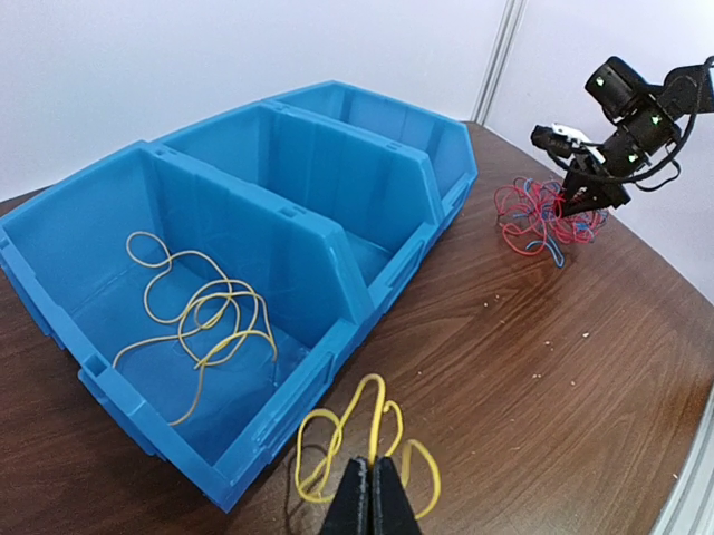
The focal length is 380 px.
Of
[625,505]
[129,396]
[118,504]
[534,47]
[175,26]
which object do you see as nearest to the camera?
[129,396]

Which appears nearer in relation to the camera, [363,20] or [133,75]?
[133,75]

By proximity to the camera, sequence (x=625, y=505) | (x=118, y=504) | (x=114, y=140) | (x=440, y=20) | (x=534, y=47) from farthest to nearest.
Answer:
1. (x=534, y=47)
2. (x=440, y=20)
3. (x=114, y=140)
4. (x=625, y=505)
5. (x=118, y=504)

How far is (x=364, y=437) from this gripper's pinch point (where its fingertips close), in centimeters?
16.7

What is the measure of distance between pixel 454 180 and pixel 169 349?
1.271ft

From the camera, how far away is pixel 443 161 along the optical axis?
46.5cm

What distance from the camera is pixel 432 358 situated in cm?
31.1

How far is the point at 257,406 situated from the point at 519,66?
2.845 ft

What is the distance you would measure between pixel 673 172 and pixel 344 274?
0.685m

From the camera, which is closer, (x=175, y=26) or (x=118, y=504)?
(x=118, y=504)

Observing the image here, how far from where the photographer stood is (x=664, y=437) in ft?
0.900

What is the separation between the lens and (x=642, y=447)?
0.265 m

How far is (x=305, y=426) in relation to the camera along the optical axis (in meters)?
0.247

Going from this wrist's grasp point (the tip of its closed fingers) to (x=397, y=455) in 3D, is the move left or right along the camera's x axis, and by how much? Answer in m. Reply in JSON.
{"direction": "right", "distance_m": 0.020}

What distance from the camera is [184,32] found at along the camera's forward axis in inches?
16.01

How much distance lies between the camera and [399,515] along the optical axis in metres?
0.064

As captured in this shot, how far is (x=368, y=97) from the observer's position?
466mm

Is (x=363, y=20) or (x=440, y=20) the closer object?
(x=363, y=20)

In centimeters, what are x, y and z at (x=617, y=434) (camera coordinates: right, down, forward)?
(23.2, 14.4, 27.5)

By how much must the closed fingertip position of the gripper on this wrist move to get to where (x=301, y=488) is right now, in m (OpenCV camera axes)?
(-0.043, 0.082, 0.121)

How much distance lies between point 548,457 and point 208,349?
0.283 meters

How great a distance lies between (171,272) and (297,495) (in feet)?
0.737

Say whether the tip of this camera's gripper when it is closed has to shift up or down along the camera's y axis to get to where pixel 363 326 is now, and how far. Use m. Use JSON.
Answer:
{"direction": "up", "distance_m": 0.021}

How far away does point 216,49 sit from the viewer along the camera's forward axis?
0.452m

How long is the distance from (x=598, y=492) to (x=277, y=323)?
301 millimetres

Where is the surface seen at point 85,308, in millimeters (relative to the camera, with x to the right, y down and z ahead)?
(-246, 26, 265)

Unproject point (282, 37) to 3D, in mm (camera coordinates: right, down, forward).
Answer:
(-131, -377, 494)
